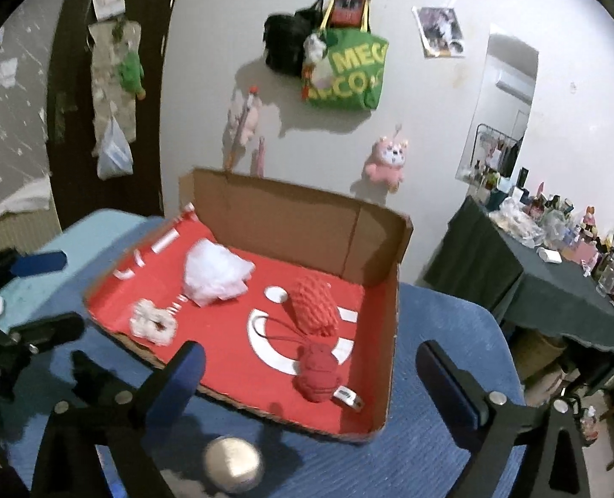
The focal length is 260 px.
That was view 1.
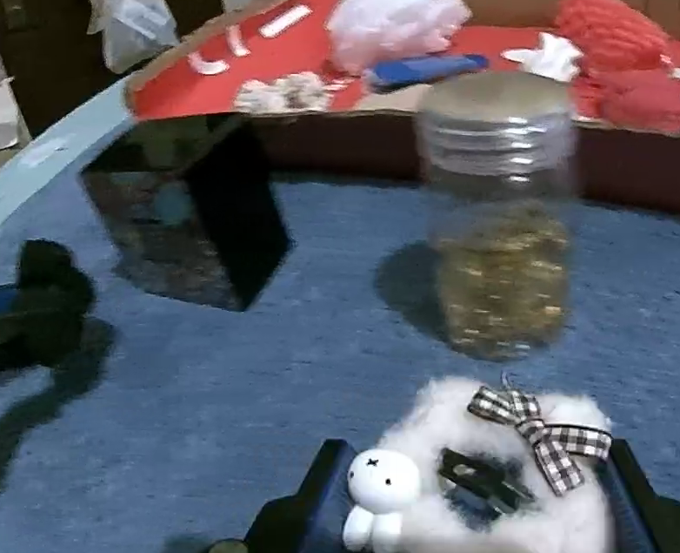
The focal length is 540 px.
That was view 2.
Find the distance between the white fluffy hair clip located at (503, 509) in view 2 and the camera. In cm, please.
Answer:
About 9.3 cm.
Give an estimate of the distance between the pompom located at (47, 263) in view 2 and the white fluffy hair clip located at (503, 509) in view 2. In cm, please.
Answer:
~17.7 cm
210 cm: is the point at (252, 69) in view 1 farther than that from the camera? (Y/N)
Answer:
N
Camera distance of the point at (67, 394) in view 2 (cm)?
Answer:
I'd estimate 19.7 cm.
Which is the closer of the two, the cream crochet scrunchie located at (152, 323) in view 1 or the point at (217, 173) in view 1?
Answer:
The cream crochet scrunchie located at (152, 323) in view 1 sits closer.
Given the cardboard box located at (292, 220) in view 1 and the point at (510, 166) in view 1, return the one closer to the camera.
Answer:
The cardboard box located at (292, 220) in view 1.
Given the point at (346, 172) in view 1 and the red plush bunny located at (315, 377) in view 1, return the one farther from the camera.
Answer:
It's the point at (346, 172) in view 1.
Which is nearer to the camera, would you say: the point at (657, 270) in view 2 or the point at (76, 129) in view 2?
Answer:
the point at (657, 270) in view 2
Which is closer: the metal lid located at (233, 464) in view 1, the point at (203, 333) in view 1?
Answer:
The metal lid located at (233, 464) in view 1, by the look of it.
